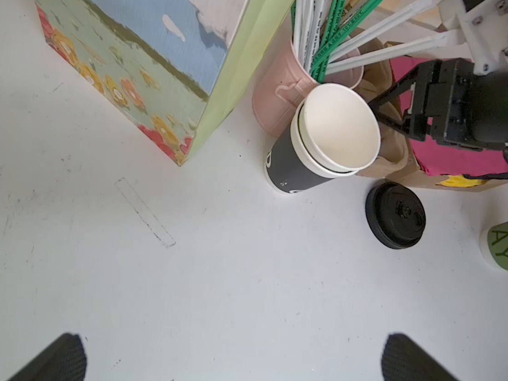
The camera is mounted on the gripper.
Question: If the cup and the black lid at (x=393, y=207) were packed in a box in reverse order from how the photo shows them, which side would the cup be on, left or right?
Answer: Right.

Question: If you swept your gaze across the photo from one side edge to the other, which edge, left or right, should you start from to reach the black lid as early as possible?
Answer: Right.

